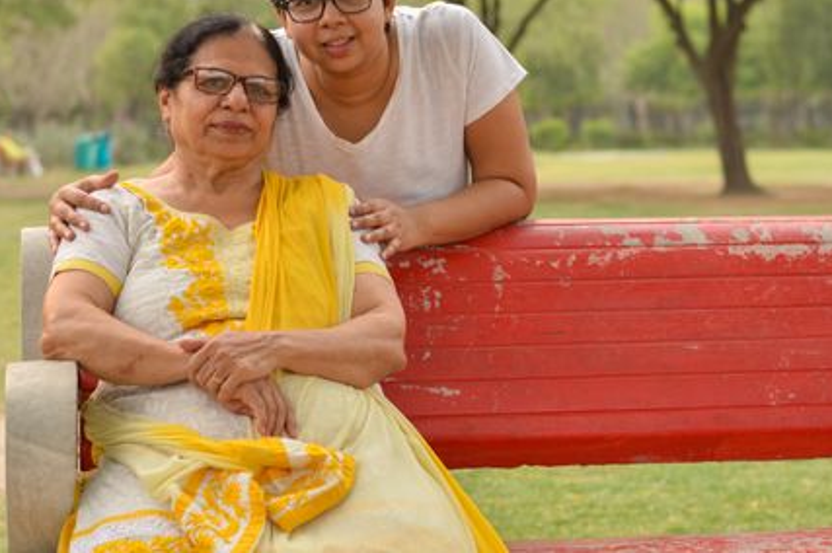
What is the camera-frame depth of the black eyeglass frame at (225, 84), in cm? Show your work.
Opposite edges: (185, 74), (283, 91)
Physical span across the view ≈ 18.6 cm
Span in the image = √((283 - 185)² + (91 - 74)²) = 99 px
Focal length ≈ 1660 px
Distance from the camera = focal length × physical span / span in the image = 1660 × 18.6 / 99 = 311.9 cm
